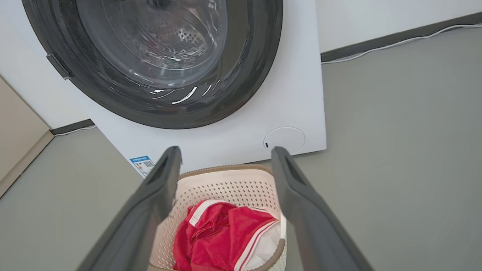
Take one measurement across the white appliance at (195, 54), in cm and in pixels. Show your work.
True span ≈ 59.3 cm
Opposite edges: (53, 64), (318, 47)
Apparent span = √((318 - 53)² + (64 - 47)²) = 266 px
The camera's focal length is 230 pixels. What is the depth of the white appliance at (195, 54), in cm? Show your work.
Depth = focal length × true span / apparent span = 230 × 59.3 / 266 = 51.3 cm
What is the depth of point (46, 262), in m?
0.724
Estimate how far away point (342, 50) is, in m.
1.062
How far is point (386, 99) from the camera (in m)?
0.747
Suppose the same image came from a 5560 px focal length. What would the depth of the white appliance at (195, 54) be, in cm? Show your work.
Depth = focal length × true span / apparent span = 5560 × 59.3 / 266 = 1239.5 cm
